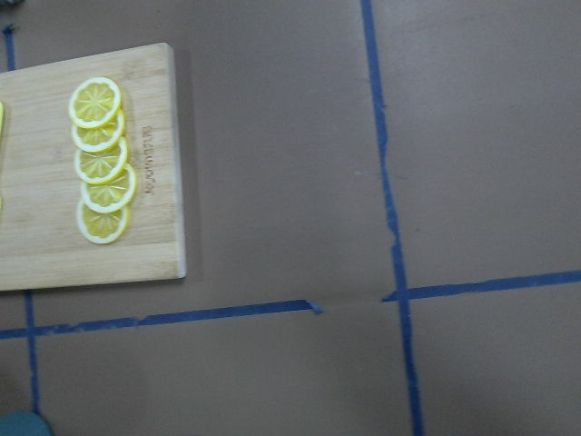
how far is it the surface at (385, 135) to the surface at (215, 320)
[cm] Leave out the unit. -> 24.5
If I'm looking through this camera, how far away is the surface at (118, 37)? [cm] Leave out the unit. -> 45.4
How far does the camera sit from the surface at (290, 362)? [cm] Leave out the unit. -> 40.4
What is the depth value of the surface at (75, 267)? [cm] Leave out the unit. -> 43.4
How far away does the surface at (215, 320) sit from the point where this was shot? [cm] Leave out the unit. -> 41.9
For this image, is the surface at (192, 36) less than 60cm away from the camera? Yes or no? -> Yes
